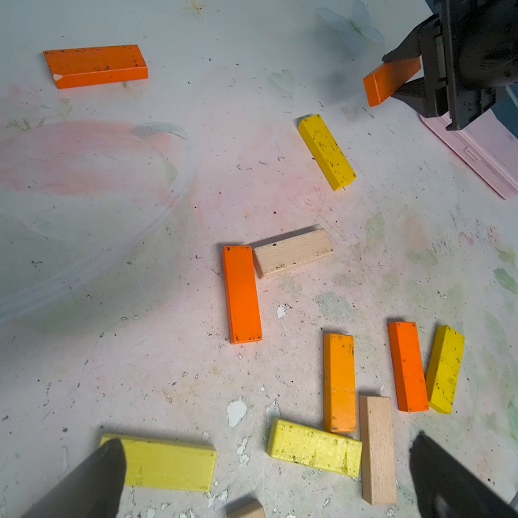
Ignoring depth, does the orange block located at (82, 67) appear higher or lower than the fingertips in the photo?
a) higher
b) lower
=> a
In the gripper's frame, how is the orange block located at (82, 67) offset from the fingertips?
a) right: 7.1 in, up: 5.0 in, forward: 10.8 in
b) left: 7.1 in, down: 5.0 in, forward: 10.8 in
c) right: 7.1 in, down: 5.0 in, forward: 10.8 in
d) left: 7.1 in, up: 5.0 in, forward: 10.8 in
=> d
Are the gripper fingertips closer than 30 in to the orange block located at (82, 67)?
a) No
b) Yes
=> b
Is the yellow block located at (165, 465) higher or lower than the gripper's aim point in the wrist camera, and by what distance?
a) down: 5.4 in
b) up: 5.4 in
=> a
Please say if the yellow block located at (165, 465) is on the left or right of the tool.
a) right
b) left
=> b
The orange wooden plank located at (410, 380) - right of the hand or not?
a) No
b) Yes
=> b
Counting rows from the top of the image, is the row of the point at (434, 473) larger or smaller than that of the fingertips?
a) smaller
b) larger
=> b
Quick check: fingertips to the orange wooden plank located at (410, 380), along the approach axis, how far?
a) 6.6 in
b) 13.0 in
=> a
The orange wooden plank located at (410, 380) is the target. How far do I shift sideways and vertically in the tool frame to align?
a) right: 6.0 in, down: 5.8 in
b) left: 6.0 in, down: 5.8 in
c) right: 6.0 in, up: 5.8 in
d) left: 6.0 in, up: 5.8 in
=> a
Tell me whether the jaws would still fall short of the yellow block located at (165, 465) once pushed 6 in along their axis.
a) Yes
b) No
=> b
